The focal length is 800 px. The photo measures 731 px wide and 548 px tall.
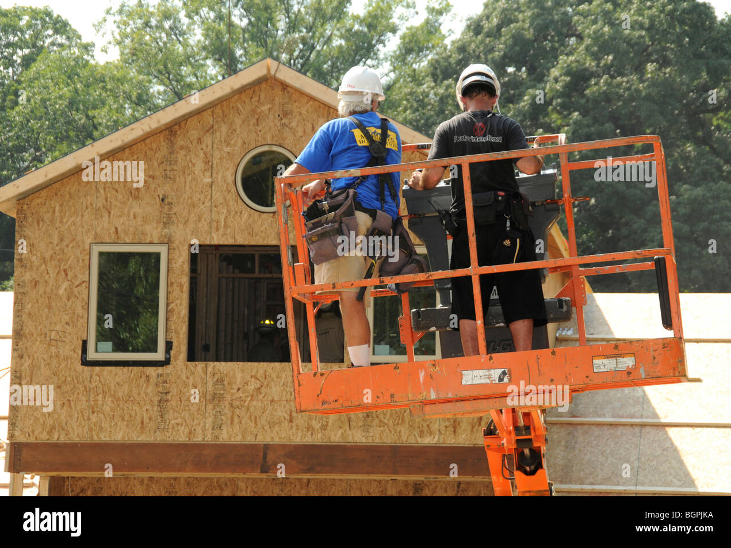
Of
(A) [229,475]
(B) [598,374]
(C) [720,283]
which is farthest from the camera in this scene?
(C) [720,283]

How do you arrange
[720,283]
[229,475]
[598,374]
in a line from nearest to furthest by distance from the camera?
[598,374] → [229,475] → [720,283]

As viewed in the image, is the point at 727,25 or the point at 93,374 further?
the point at 727,25

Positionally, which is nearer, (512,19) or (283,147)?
(283,147)

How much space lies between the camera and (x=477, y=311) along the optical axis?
16.8 feet

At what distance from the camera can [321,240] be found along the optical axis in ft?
18.3

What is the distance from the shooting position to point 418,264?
18.9ft

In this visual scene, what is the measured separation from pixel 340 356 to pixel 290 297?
4936mm

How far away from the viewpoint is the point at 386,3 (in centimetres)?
4434

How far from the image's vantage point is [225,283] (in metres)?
10.8

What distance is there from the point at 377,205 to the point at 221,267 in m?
5.31

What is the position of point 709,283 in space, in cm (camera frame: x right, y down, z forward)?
(1273, 36, 2949)

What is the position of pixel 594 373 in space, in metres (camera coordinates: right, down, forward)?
(1.41, 0.61, 4.90)

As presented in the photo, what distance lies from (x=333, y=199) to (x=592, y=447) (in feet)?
16.4

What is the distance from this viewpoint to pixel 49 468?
9.79 metres

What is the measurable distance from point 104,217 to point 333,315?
325 centimetres

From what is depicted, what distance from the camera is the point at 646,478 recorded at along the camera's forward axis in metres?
8.54

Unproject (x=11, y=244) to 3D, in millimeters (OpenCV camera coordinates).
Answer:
(-17859, -1507, 40277)

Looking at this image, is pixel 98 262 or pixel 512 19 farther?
pixel 512 19

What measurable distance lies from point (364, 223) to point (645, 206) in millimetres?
26137

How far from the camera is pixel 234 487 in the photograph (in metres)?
11.7

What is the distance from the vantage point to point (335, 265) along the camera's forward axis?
5.65 metres
